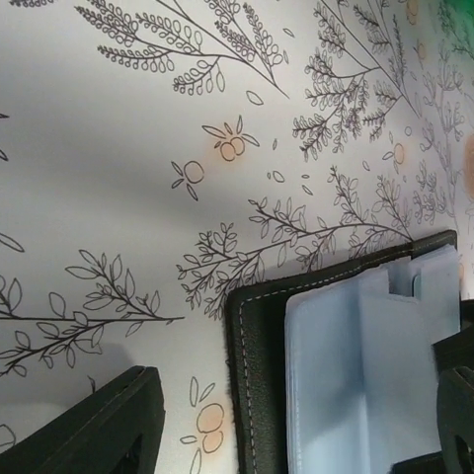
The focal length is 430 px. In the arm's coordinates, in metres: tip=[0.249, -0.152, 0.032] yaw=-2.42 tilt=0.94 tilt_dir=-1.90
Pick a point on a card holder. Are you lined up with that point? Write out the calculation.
Card holder: pixel (255, 308)
Spot straight below the gripper: (218, 364)
Gap right in the picture ≈ 0.012 m
Gap up in the picture ≈ 0.014 m
Picture right, in the arm's axes = (cos(yaw), sin(yaw)) = (cos(-2.42), sin(-2.42)) = (-0.751, -0.661)
Picture up, in the arm's axes = (-sin(yaw), cos(yaw)) = (0.661, -0.751)
Move = gap right × picture right + gap up × picture up = 0.012 × (-0.751, -0.661) + 0.014 × (0.661, -0.751) = (0.000, -0.018) m
Goal = tip + move = (0.249, -0.152) + (0.000, -0.018) = (0.249, -0.170) m
Length of the move = √(0.000² + (-0.018)²) = 0.018 m
Lined up (within 0.02 m)? 0.018 < 0.02, so yes
